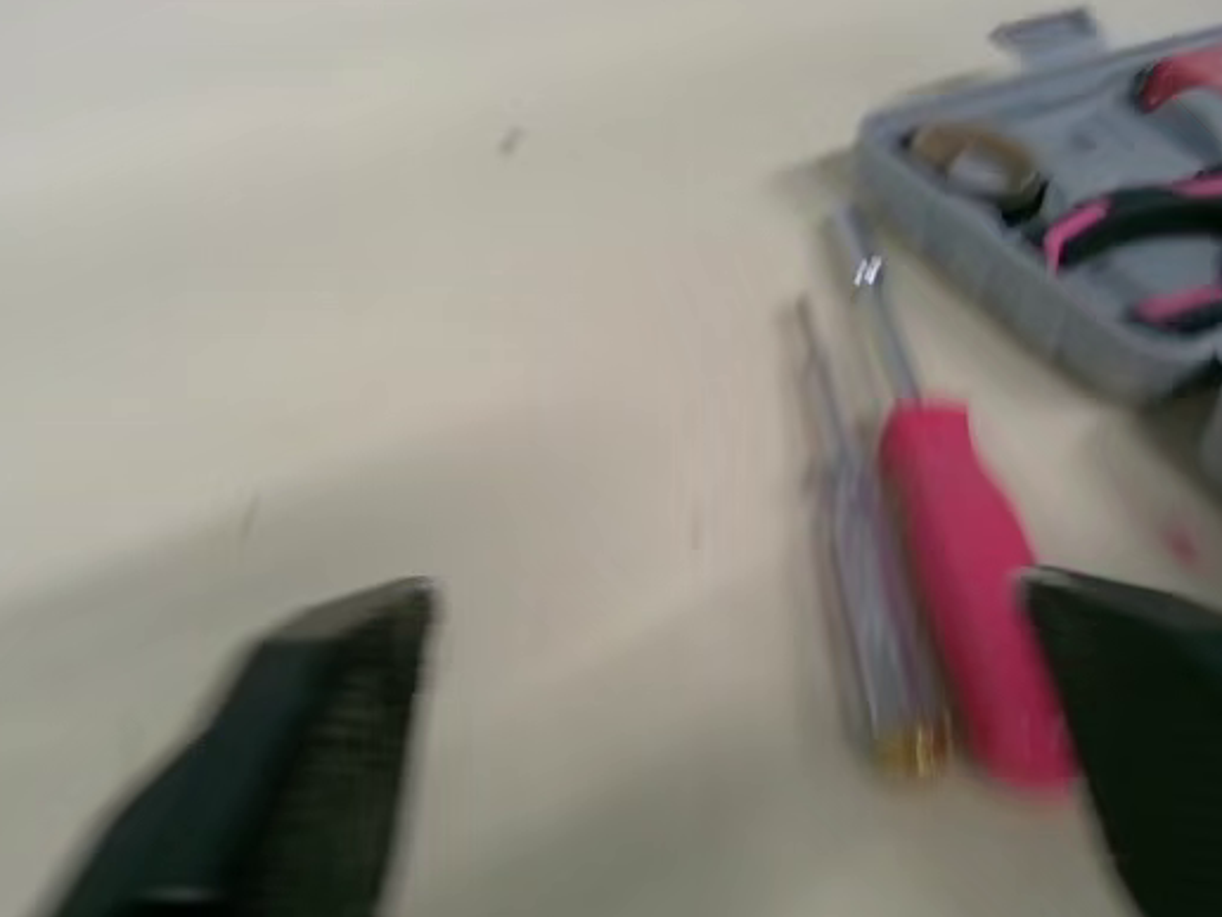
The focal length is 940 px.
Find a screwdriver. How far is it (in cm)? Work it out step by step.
Pixel: (960, 524)
Edge pixels: (895, 515), (996, 482)
Size in the image = √((996 − 895)² + (515 − 482)²) = 106 px
Physical size ≈ 2.0 cm
Depth = focal length × physical size ÷ size in the image = 940 × 2.0 ÷ 106 = 17.7 cm
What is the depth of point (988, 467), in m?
0.204
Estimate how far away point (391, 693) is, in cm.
8.8
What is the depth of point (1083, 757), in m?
0.091
